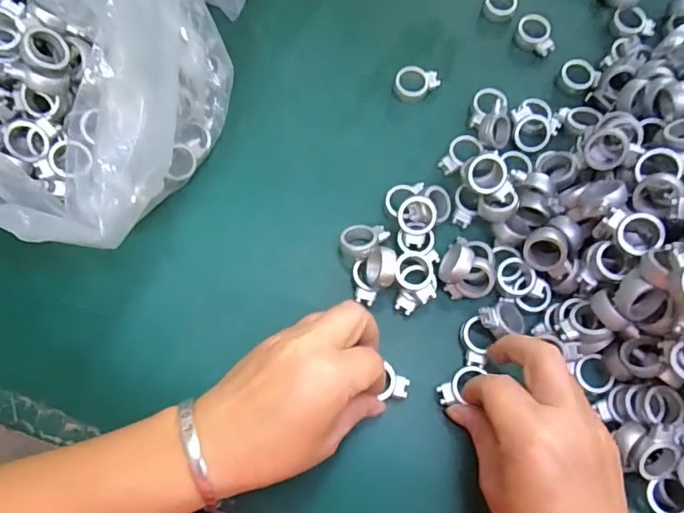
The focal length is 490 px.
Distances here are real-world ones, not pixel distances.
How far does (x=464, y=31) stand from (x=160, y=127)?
0.855ft

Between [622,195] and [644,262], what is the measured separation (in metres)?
0.046

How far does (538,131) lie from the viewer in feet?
1.228

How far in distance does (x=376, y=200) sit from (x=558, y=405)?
18.5 centimetres

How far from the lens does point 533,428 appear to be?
23.6cm

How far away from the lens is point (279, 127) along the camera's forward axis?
1.220ft

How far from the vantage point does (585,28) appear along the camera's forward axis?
417 mm

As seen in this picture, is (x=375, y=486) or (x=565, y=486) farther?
(x=375, y=486)

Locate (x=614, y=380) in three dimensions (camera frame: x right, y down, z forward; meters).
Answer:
(0.174, 0.080, 0.309)

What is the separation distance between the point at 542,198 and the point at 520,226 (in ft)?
0.076

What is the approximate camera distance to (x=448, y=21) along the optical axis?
41.6cm

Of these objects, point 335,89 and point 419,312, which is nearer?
point 419,312

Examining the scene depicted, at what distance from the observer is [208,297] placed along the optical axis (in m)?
0.330

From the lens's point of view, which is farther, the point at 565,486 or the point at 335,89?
the point at 335,89

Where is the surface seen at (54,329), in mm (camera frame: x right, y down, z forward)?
(-192, 50, 328)

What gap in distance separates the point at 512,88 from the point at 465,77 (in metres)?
0.037

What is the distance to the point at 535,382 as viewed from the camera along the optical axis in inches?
10.21

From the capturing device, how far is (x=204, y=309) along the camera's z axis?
1.074 feet

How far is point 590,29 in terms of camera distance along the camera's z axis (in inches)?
16.43

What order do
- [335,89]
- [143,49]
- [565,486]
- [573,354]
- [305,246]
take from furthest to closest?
[335,89], [305,246], [573,354], [143,49], [565,486]

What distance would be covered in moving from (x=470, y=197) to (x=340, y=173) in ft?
0.314

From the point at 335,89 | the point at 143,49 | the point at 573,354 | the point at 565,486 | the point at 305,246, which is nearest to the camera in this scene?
the point at 565,486

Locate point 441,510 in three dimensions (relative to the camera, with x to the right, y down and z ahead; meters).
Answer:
(0.061, 0.156, 0.291)
